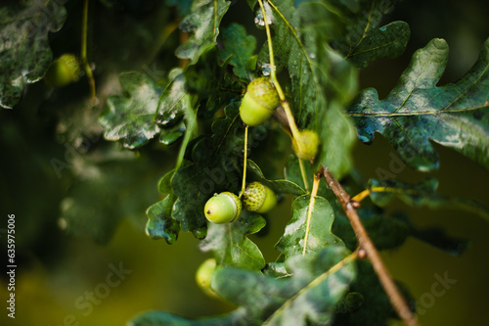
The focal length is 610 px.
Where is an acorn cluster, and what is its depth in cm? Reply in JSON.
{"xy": [234, 204], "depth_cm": 28.2}
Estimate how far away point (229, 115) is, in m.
0.285
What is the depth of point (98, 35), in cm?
39.9
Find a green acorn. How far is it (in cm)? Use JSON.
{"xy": [258, 102], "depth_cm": 27.2}
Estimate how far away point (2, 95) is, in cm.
31.0
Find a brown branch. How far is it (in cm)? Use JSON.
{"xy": [372, 251], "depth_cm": 24.0}
